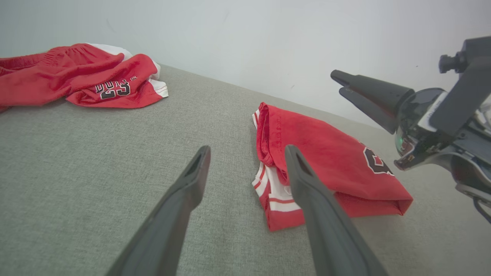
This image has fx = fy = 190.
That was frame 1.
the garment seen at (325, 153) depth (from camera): 10.0 in.
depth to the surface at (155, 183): 7.4 in.
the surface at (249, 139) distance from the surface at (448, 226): 13.7 in.
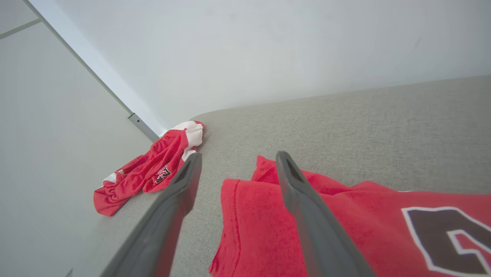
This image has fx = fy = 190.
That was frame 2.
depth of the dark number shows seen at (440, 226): 4.0 in.
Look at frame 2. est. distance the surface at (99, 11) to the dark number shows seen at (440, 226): 40.4 in.
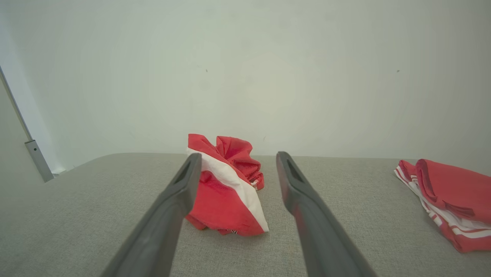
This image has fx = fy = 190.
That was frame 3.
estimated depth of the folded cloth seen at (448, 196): 10.5 in.
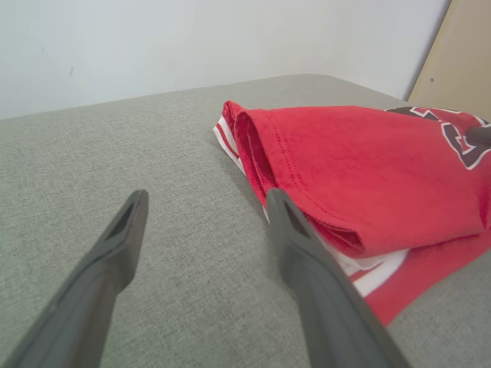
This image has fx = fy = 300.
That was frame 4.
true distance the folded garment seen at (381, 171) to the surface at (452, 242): 2.7 in.
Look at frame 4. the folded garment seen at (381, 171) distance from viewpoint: 9.0 in.
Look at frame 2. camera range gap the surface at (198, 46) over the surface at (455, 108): 15.1 in.
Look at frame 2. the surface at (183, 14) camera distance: 20.3 in.
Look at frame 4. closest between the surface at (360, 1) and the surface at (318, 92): The surface at (318, 92).
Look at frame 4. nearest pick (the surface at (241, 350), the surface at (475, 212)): The surface at (241, 350).
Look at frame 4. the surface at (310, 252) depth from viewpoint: 3.3 in.
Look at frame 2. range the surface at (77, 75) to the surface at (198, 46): 26.9 in.
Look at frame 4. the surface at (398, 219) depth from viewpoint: 8.1 in.
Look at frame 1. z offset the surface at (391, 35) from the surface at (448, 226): 10.4 in.
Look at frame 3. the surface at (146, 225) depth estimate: 2.6 in.
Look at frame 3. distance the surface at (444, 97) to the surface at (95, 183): 37.0 in.
